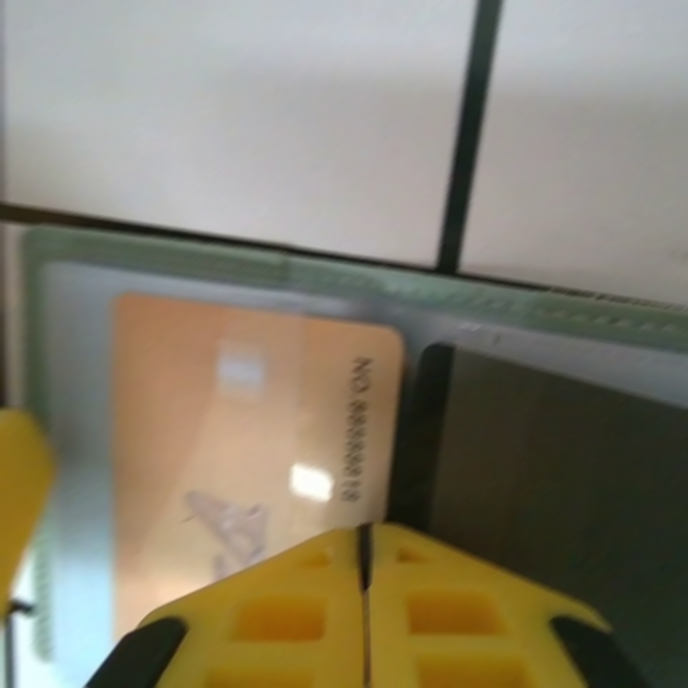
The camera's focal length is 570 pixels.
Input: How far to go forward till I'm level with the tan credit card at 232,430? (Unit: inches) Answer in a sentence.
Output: The axial distance from the jaws to the tan credit card at 232,430 is 0.7 in.
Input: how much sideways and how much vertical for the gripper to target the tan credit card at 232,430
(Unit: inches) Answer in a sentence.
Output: Aligning the claw with the tan credit card at 232,430 in the gripper's frame takes 0.9 in left and 0.5 in up.
